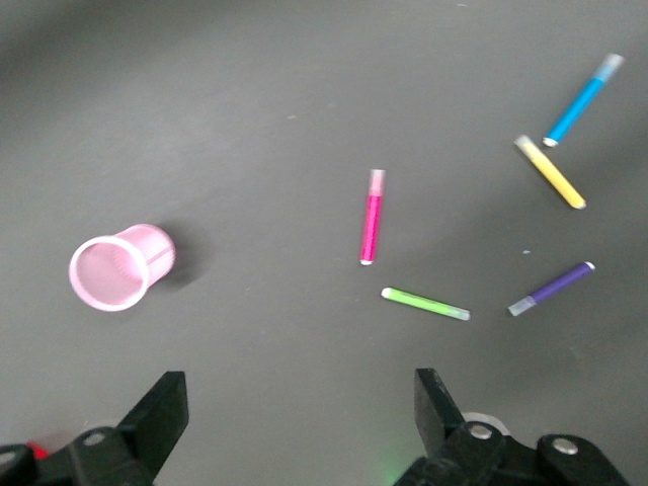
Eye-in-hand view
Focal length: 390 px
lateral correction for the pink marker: 71 millimeters right
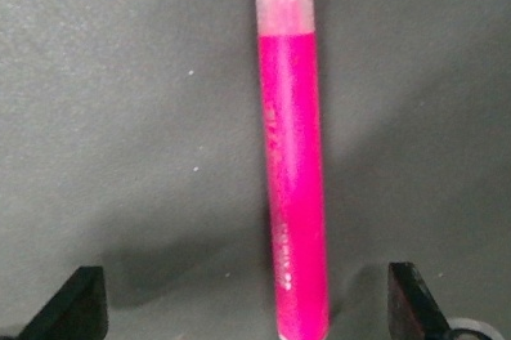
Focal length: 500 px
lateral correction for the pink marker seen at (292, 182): 14 millimeters right
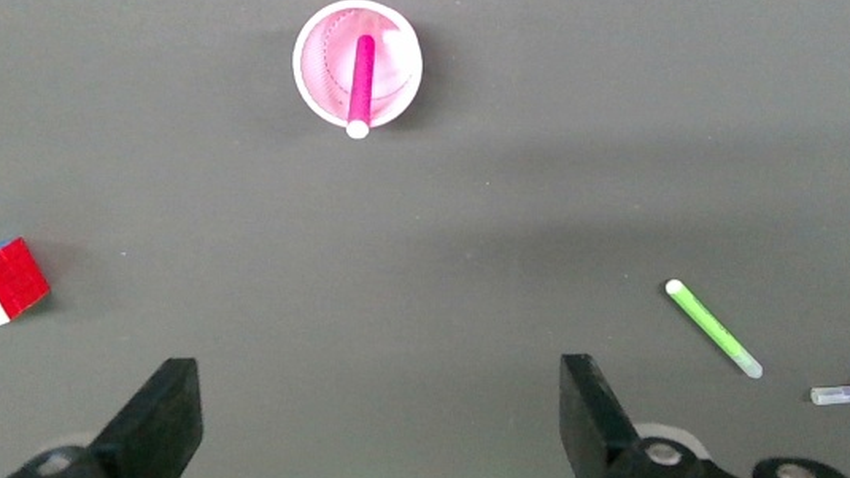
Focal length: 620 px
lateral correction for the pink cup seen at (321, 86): 68 millimeters left
